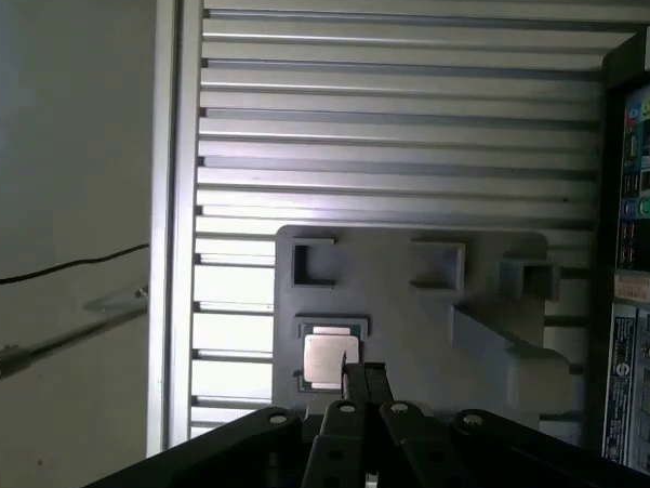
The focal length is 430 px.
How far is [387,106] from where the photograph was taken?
1.130 feet

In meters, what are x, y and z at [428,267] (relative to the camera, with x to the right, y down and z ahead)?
(0.082, 0.019, 0.339)

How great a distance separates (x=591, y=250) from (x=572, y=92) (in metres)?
0.128

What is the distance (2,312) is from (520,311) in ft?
4.572

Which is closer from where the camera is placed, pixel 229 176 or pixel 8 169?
pixel 229 176

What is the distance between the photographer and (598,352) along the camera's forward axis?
0.329 m

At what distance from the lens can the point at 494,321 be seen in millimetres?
340

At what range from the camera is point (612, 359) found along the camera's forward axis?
0.323 m

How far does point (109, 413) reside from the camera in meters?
1.211

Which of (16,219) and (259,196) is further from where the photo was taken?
(16,219)

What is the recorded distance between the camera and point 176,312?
0.354 metres

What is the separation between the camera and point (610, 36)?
33.6 centimetres

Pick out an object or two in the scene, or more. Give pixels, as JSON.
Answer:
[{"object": "dark cable", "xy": [53, 269]}]

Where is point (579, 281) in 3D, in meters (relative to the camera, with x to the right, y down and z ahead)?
(0.207, 0.031, 0.342)

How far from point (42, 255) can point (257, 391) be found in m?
1.141

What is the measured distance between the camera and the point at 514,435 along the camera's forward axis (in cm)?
10.1

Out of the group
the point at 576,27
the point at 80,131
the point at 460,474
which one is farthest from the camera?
the point at 80,131

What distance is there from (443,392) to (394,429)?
0.871 feet
